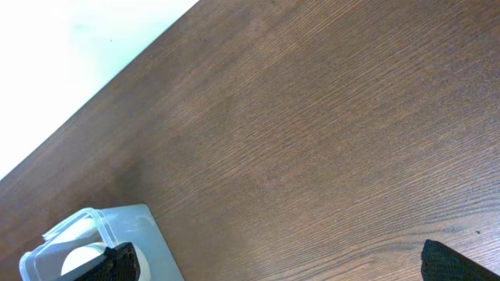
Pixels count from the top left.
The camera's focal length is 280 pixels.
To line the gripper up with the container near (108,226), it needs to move 21.3 cm to the left.
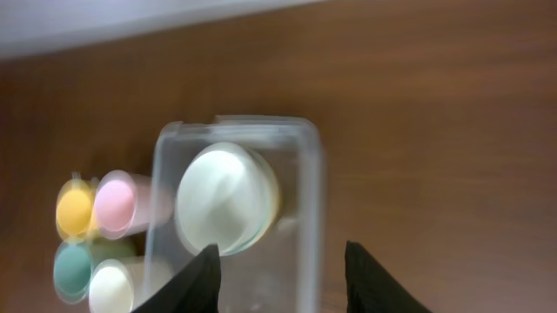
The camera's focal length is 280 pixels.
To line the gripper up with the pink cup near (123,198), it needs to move 19.9 cm to the left.
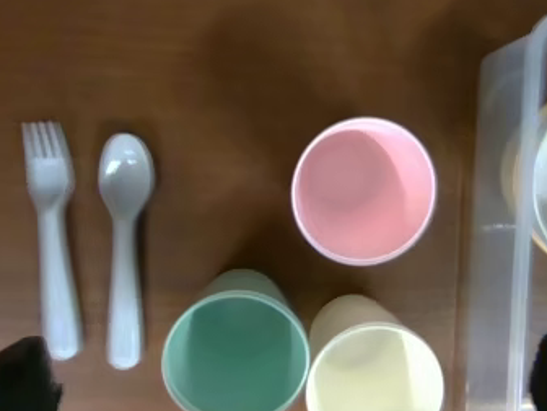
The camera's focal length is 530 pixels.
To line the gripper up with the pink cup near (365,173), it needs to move 4.0 cm to the right.
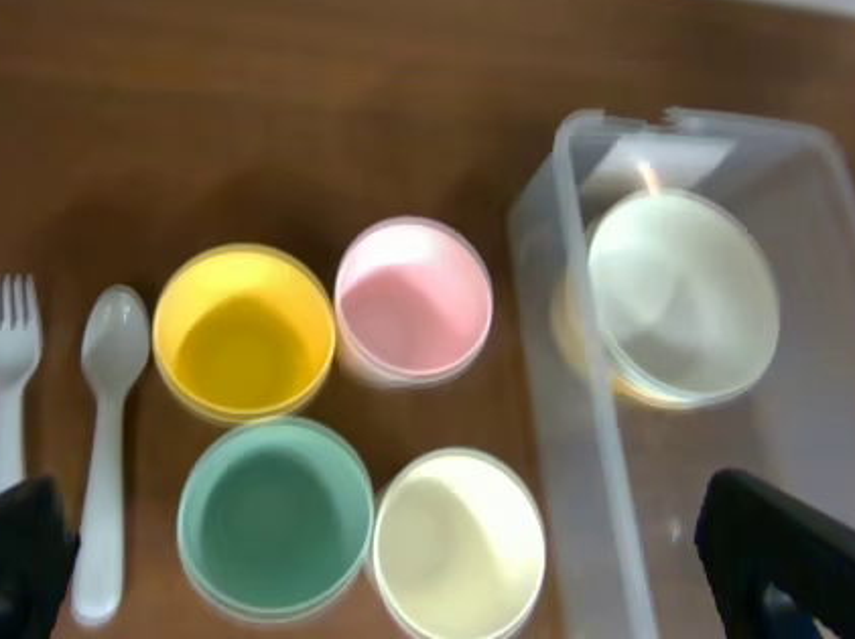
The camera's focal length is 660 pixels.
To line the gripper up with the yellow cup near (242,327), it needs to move 8.0 cm to the left.
